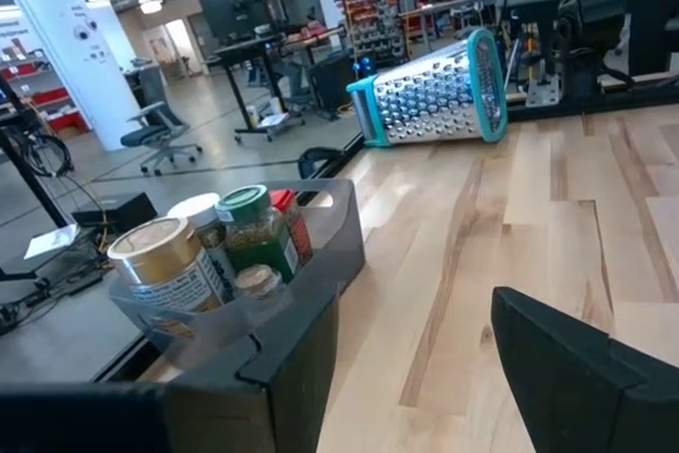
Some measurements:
To find the grey bin at column 218, row 326 in a copy of this photo flipped top-to-bottom, should you look on the left or right?

left

Is the grey bin at column 218, row 326 most distant from the left or right edge of the photo?

right

